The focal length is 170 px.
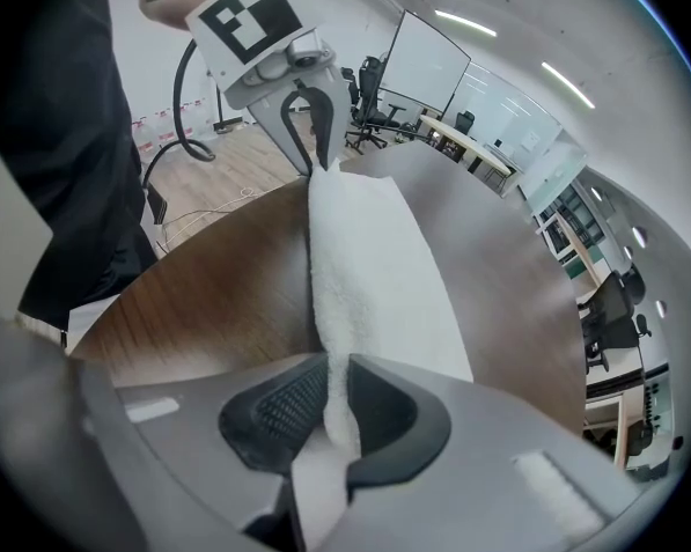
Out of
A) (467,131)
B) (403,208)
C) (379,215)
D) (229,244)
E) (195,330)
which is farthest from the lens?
(467,131)

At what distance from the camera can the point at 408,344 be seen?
131mm

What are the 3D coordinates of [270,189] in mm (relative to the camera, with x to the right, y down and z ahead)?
(-622, -716, 1273)

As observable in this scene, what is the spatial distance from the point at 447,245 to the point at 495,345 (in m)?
0.140

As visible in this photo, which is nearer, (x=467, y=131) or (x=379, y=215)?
(x=379, y=215)

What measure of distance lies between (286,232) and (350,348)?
121mm

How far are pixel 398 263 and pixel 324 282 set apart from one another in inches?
2.78

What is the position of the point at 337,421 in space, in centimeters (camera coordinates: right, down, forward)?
(-0.5, 10.5, 10.5)

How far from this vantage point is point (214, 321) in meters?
0.108

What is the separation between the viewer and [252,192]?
1.207 meters

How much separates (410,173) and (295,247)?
0.291m

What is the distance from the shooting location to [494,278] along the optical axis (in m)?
0.216

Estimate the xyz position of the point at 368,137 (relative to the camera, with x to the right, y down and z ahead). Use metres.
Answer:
(0.326, -1.897, 1.980)

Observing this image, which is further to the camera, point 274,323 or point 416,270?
point 416,270

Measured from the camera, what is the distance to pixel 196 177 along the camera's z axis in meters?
1.145

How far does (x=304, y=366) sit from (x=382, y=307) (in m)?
0.074

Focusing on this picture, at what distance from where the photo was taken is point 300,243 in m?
0.160

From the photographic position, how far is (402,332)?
133mm

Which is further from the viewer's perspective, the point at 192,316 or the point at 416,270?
the point at 416,270

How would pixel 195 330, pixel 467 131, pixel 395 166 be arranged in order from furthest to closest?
pixel 467 131 → pixel 395 166 → pixel 195 330

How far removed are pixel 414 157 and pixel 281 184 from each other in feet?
4.294

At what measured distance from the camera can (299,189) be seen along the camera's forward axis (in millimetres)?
198

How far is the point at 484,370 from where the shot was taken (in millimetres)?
140
